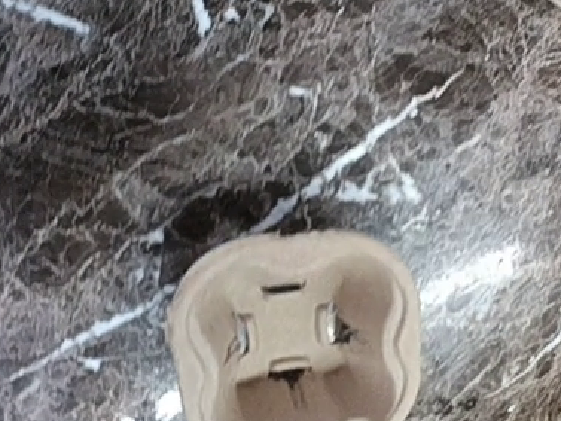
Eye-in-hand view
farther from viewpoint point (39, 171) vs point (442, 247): point (442, 247)
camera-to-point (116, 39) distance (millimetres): 220
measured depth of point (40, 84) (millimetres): 216
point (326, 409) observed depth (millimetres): 224
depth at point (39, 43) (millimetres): 214
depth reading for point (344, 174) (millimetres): 243
